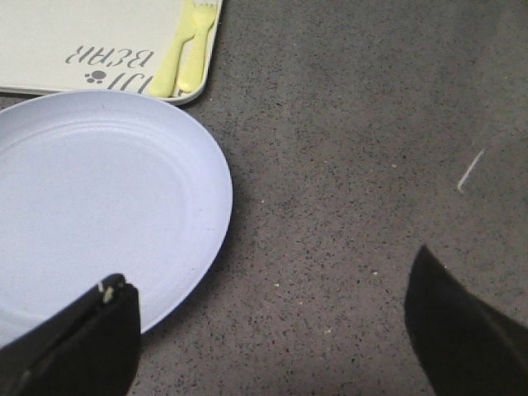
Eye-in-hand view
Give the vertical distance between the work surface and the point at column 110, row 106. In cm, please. around 2.3 centimetres
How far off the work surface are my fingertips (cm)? around 15.9 centimetres
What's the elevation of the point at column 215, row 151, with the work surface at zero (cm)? around 3.2 centimetres
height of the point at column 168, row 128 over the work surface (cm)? around 1.8 centimetres
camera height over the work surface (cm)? around 27.2 centimetres
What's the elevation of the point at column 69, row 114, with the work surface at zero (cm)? around 1.9 centimetres
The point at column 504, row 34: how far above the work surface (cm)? around 0.0 centimetres
